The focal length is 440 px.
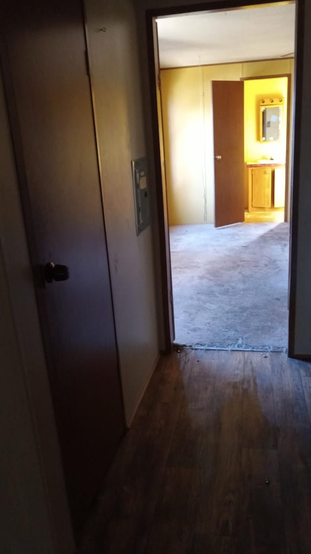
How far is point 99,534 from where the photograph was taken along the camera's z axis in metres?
1.64

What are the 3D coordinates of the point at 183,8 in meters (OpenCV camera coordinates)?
(0.15, -1.44, 2.39)

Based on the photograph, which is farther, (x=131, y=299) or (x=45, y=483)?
(x=131, y=299)

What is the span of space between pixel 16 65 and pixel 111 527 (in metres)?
1.59

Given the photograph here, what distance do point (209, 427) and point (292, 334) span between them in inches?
35.5

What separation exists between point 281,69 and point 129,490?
6253mm

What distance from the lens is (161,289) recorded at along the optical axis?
9.38ft

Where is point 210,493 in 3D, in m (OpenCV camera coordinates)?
(0.22, 0.88, 1.79)

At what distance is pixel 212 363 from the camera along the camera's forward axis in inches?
110

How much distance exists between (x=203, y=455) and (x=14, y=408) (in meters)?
1.05

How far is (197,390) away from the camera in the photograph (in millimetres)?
2519

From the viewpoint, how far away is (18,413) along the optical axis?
1.28 meters

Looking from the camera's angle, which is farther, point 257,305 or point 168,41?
point 168,41

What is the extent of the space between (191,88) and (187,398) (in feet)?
17.1

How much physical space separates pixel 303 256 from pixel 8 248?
1.92 meters

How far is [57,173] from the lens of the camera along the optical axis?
4.72ft

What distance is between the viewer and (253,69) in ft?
21.1

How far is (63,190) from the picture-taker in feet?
4.87

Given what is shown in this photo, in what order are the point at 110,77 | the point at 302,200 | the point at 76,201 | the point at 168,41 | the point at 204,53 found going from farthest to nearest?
the point at 204,53
the point at 168,41
the point at 302,200
the point at 110,77
the point at 76,201

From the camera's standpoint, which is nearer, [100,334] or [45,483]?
[45,483]

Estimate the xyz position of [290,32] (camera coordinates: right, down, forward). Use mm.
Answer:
(1392, -2523, 4582)

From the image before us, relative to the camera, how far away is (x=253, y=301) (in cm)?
371

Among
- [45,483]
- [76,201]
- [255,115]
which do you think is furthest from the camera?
[255,115]
